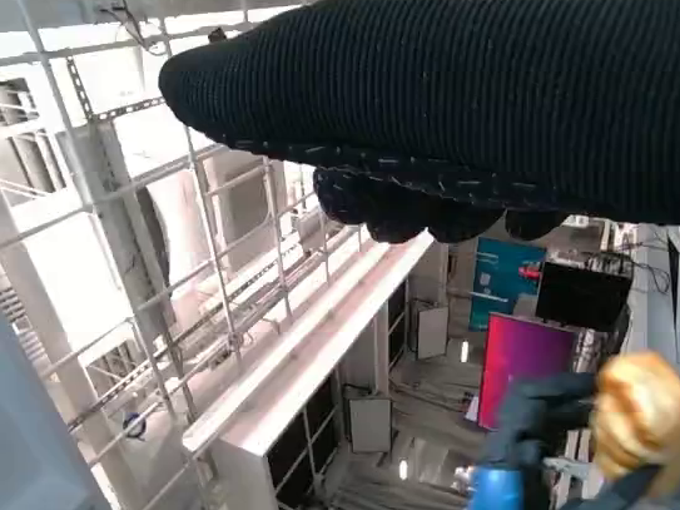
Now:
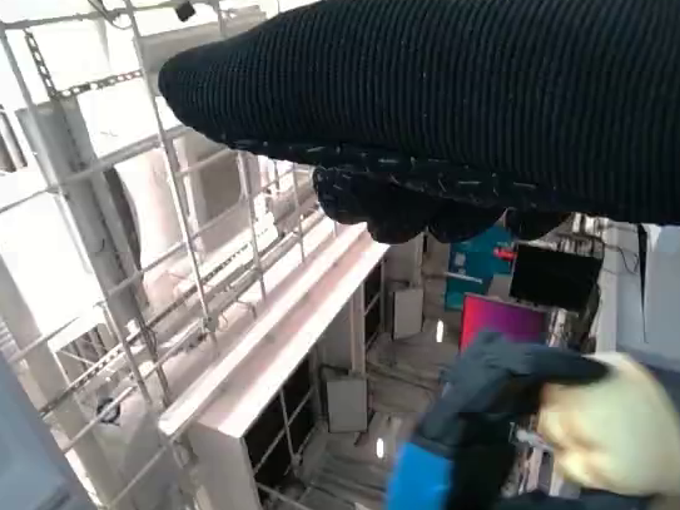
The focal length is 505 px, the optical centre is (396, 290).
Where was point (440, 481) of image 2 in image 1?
moved
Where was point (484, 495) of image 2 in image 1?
moved
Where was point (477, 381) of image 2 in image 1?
moved
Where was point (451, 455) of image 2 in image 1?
moved
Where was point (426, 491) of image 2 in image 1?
moved
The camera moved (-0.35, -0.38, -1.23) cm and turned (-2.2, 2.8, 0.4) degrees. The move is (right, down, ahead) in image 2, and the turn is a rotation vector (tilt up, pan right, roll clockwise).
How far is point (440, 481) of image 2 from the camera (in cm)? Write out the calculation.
Same point in image 1: it moved, so can't triangulate
Depth by eye ≈ 21.6 cm
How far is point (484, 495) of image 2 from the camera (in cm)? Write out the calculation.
Same point in image 1: it moved, so can't triangulate
Depth by eye ≈ 23.1 cm
